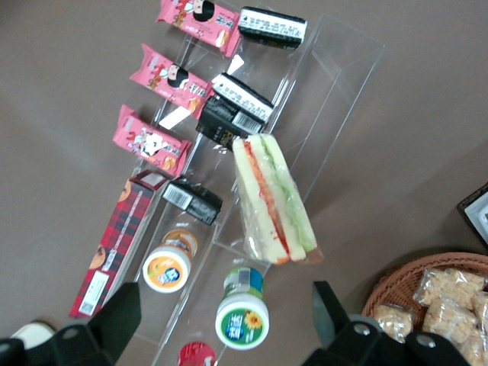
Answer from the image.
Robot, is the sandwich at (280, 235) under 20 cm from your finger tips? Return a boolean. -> true
